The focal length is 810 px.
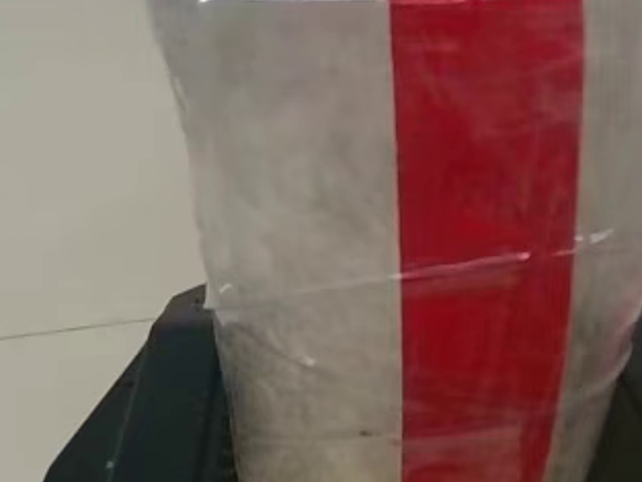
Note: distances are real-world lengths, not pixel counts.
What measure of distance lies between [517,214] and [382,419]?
0.064 feet

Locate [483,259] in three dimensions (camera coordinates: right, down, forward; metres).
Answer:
(0.012, 0.001, 0.061)

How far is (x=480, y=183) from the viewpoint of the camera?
0.060 meters

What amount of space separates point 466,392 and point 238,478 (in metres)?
0.022

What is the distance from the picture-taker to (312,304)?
64 millimetres

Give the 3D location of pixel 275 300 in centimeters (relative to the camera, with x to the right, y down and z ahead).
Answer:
(-0.4, 0.5, 6.6)

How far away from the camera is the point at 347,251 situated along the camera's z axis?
0.063 m

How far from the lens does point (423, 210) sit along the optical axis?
0.061 meters

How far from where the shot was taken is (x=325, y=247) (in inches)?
2.49

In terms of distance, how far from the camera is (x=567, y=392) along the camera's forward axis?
6.5 cm

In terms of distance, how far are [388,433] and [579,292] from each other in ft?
0.062

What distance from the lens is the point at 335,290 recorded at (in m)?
0.064

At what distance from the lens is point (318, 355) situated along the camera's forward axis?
0.214 ft

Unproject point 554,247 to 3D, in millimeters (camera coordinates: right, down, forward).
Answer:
(18, 0, 62)

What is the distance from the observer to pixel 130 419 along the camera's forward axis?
0.065 metres
